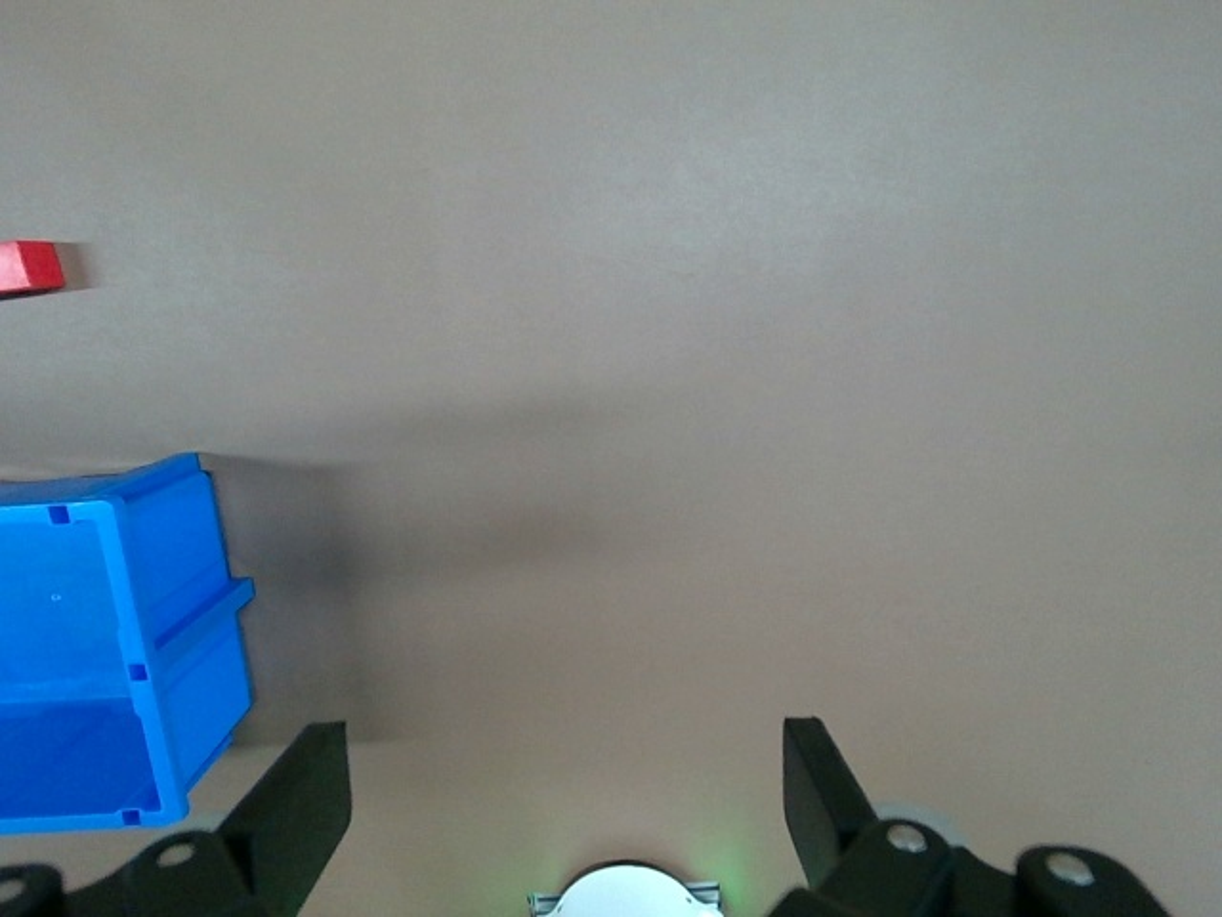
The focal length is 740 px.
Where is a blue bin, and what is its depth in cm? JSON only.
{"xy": [180, 574], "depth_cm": 56.6}
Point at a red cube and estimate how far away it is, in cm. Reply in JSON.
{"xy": [29, 268], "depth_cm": 55.6}
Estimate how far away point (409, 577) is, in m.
0.645
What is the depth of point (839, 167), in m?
0.564
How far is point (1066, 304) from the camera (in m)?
0.584
